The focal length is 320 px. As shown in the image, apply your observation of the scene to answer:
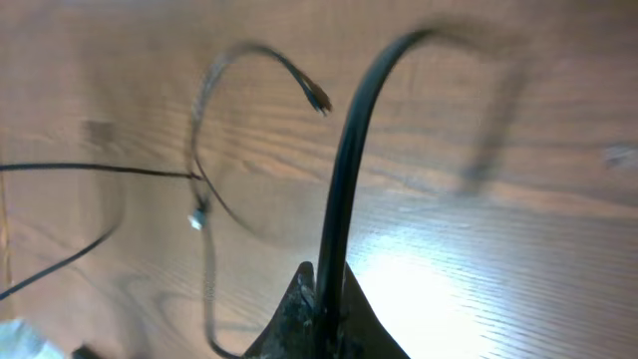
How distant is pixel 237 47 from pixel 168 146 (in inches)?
6.53

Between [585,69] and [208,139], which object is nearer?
[585,69]

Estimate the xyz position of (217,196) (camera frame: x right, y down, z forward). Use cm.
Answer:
(-11.7, 2.3, 38.7)

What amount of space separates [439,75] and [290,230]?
0.201m

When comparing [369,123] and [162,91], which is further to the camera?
[162,91]

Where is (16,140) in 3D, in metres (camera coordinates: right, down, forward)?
(-0.640, -0.081, 0.685)

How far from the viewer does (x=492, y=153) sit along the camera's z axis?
0.237 meters

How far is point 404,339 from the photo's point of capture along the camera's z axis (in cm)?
28.6

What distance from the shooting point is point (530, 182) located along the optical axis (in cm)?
22.6

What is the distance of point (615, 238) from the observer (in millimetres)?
206

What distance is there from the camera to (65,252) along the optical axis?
617 mm

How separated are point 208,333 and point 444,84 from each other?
0.405m

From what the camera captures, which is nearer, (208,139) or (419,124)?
(419,124)

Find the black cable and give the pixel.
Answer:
[344, 150]

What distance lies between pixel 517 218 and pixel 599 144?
6.8cm

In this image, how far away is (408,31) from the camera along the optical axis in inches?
10.19

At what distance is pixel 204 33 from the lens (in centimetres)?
37.3

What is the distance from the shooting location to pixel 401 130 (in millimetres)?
270
